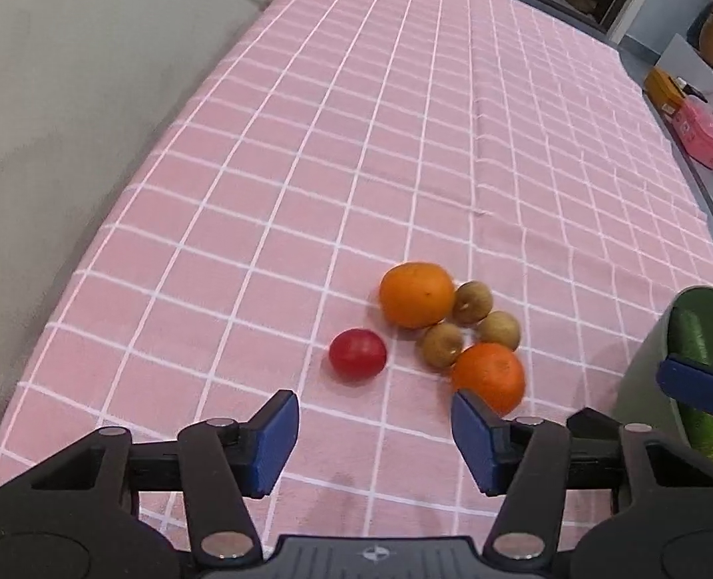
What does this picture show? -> It shows a gripper above a checked tablecloth with a small group of round fruits and a container off to the side.
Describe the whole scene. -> A black gripper with blue pads reaches over a table covered in a pink cloth with a white grid pattern. Several round fruits sit together on the cloth, and a green container holding something green is at the right edge. A few other items, including something bright pink, are in the background at the upper right.
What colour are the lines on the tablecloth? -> The lines on the tablecloth are white.
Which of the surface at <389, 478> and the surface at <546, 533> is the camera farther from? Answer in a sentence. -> As for the surface at <389, 478> and the surface at <546, 533>, the farther away is the surface at <389, 478>.
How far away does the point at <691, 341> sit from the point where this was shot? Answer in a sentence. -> The camera depth at the point at <691, 341> is 24.6 centimeters.
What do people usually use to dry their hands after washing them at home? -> A hand towel
